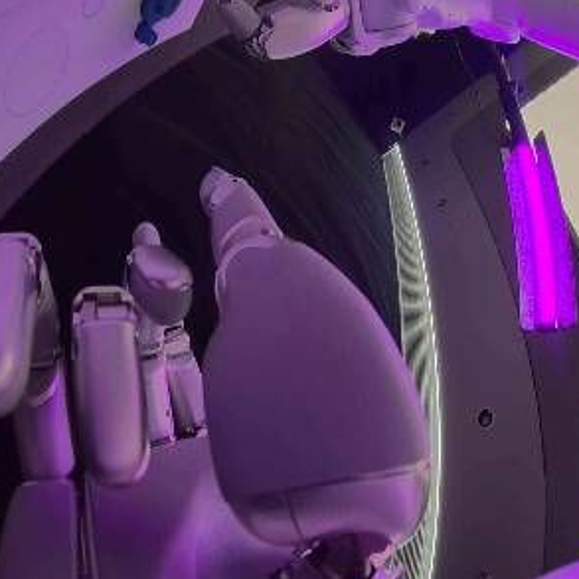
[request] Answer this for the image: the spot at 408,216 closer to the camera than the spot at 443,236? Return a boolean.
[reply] False
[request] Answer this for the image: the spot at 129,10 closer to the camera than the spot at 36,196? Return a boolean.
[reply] True
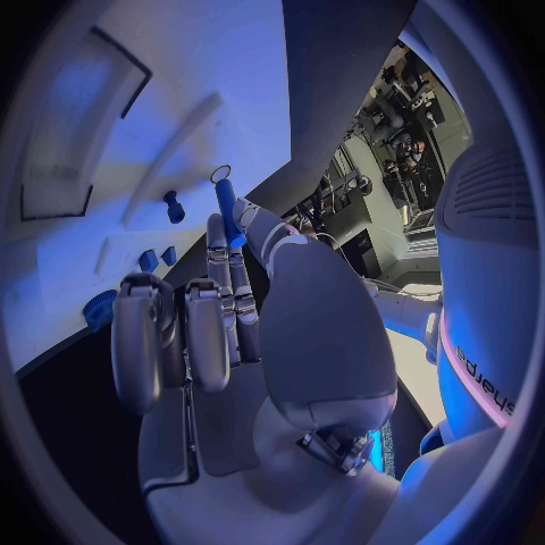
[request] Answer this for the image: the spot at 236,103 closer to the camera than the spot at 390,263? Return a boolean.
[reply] True
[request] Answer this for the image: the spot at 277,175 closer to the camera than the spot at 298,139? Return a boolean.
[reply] False
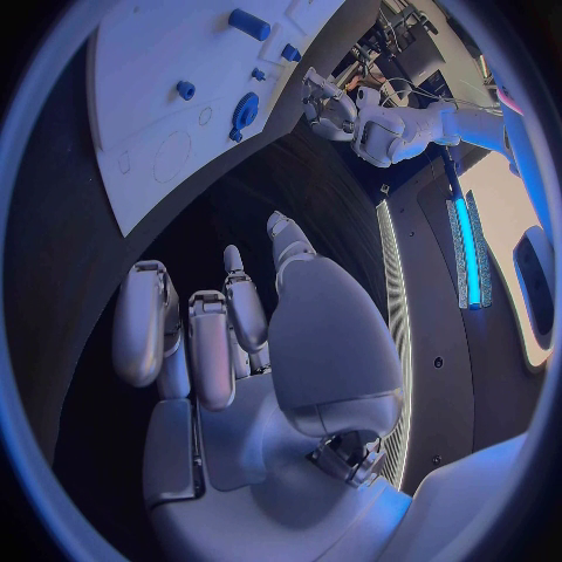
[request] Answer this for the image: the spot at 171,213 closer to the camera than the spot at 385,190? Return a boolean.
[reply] True
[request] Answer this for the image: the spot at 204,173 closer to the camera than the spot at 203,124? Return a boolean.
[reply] False
